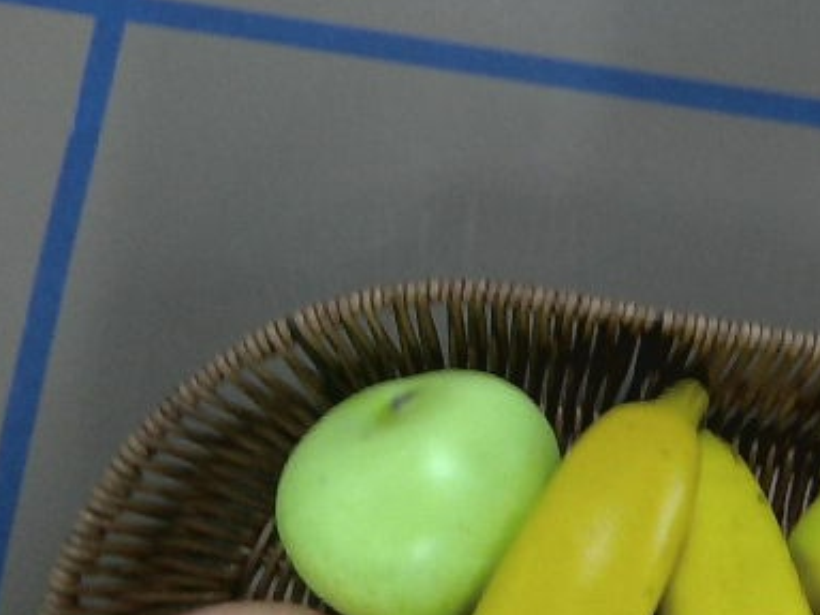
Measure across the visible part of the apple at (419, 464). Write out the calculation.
Real size ≈ 6.6 cm
Endpoints: (340, 613), (470, 371)
Size in pixels = √((470 - 340)² + (613 - 371)²) = 275 px
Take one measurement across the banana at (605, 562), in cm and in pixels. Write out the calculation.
Real size ≈ 3.4 cm
Endpoints: (522, 528), (663, 587)
Size in pixels = √((663 - 522)² + (587 - 528)²) = 153 px
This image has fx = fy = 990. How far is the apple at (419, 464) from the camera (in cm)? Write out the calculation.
Distance = focal length · real size / size in pixels = 990 · 6.6 / 275 = 23.8 cm
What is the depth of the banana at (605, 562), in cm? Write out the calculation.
Distance = focal length · real size / size in pixels = 990 · 3.4 / 153 = 22.0 cm
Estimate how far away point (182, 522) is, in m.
0.284
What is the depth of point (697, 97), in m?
0.324
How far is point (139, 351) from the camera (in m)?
0.313
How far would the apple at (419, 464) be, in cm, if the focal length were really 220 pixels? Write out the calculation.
Distance = focal length · real size / size in pixels = 220 · 6.6 / 275 = 5.3 cm
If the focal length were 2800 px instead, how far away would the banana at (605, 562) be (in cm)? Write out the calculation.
Distance = focal length · real size / size in pixels = 2800 · 3.4 / 153 = 62.2 cm
